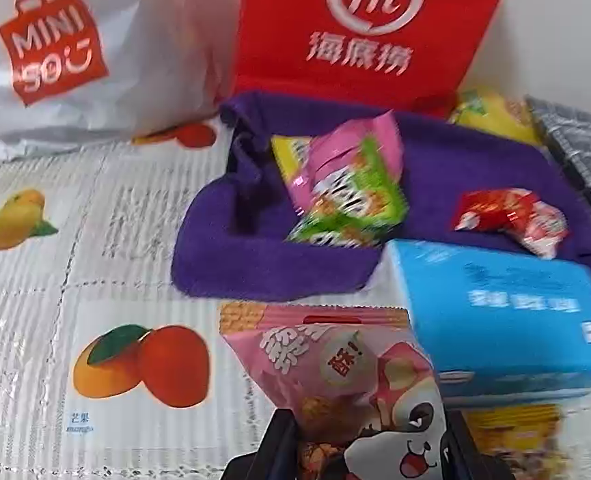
- Depth to the spot at <390, 401>, please.
A) 9.9 centimeters B) 1.8 centimeters C) 5.6 centimeters D) 3.2 centimeters
- A
- Depth to the spot at <483, 439>, please.
A) 4.8 centimeters B) 35.9 centimeters C) 9.3 centimeters D) 18.3 centimeters
- D
- Depth to the spot at <481, 280>, please.
A) 21.5 centimeters B) 10.0 centimeters C) 99.1 centimeters D) 46.2 centimeters
- A
- Depth to the spot at <333, 225>, please.
A) 180.2 centimeters B) 49.0 centimeters C) 25.5 centimeters D) 93.9 centimeters
- C
- Depth to the spot at <145, 280>, please.
A) 106.6 centimeters B) 26.2 centimeters C) 41.9 centimeters D) 66.8 centimeters
- B
- Depth to the spot at <460, 107>, please.
A) 42.9 centimeters B) 26.6 centimeters C) 16.5 centimeters D) 10.2 centimeters
- A
- Need depth of the spot at <484, 336> from the camera.
A) 106.1 centimeters B) 33.9 centimeters C) 59.9 centimeters D) 19.1 centimeters
- D
